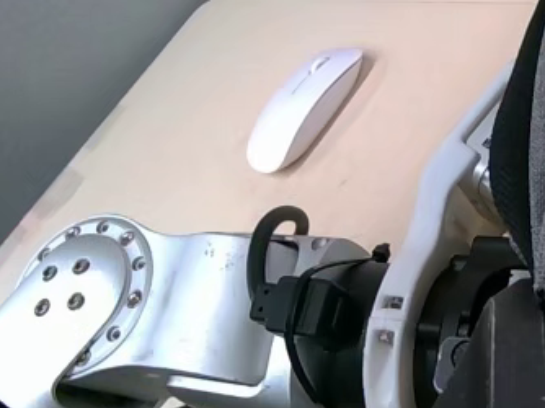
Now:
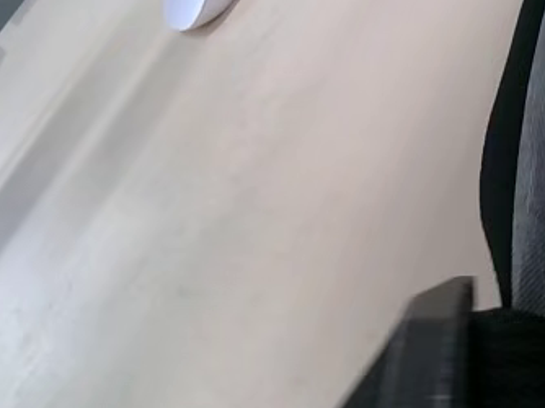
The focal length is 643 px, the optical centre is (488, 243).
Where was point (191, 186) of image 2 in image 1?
hidden
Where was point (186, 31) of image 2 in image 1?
[270, 173]
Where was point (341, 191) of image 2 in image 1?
hidden
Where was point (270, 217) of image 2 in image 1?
hidden
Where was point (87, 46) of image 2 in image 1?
[168, 178]
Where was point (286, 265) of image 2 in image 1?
hidden
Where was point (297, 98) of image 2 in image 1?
[380, 242]
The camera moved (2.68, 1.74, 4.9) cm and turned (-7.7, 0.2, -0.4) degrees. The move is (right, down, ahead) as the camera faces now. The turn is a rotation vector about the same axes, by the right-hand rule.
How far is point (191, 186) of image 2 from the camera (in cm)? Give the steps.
Same point in image 1: hidden, so can't triangulate
Depth ≈ 28.9 cm
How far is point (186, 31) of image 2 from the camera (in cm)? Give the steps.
Same point in image 1: (270, 173)
Lens distortion: small
With the camera's turn undone = (270, 173) rotated by (7.7, -0.2, 0.4) degrees = (263, 82)
Parallax in x = 263 − 186 = 77 px
Pixels from centre = 263 − 488 = -225 px
Depth = (focal length × move right − pixels from centre × move ahead) ÷ parallax = (643 × 2.68 − (-225) × 4.9) ÷ 77 = (1723.24 − (-1102.5)) ÷ 77 = 2825.74 ÷ 77 = 36.7 cm
